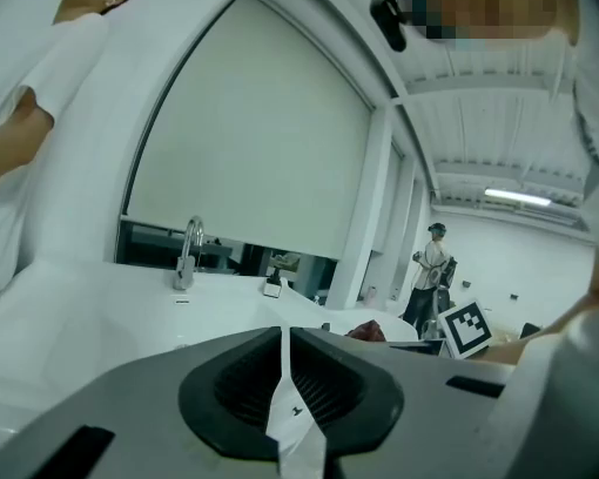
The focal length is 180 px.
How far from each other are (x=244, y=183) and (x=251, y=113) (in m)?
0.380

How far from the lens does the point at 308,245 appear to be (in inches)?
48.46

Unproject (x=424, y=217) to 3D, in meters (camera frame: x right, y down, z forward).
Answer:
(2.337, -0.407, 2.979)

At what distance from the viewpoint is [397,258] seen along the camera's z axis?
214.3 centimetres

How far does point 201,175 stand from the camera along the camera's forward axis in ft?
2.273

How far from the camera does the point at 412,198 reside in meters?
2.760

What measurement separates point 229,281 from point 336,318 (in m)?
0.442

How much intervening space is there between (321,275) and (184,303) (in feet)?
4.931

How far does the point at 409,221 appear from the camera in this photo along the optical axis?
9.037 ft

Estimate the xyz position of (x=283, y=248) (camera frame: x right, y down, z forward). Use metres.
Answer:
(-0.097, 0.054, 1.087)

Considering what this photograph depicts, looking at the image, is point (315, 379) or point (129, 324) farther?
point (129, 324)

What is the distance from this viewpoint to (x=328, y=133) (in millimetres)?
1173

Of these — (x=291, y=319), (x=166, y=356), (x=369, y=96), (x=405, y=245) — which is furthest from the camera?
(x=405, y=245)

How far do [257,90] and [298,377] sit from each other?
44.76 inches

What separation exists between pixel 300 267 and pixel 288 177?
1036 mm

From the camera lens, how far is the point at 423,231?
3060mm

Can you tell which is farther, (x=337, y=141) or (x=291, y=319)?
(x=337, y=141)

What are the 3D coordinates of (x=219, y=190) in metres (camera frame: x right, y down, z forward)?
(-0.371, -0.230, 0.759)

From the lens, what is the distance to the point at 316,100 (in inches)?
41.34

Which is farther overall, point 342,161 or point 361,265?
point 361,265

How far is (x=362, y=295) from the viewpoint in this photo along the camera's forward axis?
7.523 feet

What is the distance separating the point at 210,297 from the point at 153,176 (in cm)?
53.9

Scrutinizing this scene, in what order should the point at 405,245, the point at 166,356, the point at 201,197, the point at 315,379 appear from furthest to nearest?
the point at 405,245, the point at 201,197, the point at 315,379, the point at 166,356
